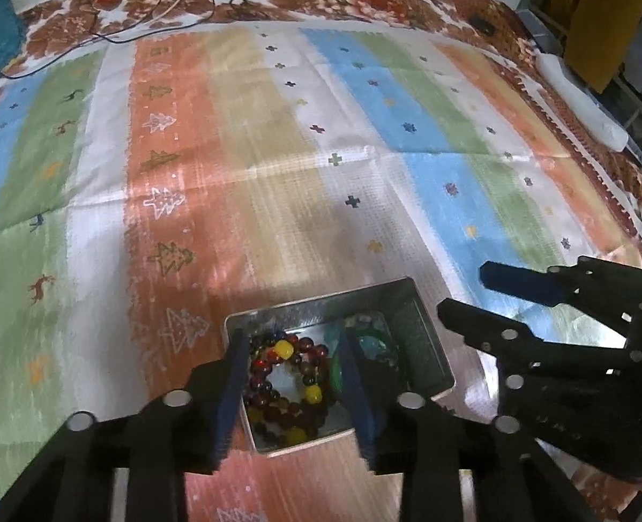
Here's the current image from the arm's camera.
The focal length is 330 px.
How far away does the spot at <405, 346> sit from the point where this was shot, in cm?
I'd estimate 25.0 centimetres.

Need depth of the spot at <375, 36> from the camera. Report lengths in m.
That's 0.583 metres.

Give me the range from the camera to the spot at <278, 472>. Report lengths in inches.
The camera is 8.0 inches from the spot at <278, 472>.

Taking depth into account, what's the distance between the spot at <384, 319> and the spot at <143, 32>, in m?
0.646 metres

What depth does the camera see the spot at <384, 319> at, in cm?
About 27.3 centimetres from the camera.

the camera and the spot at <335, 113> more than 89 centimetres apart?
No.

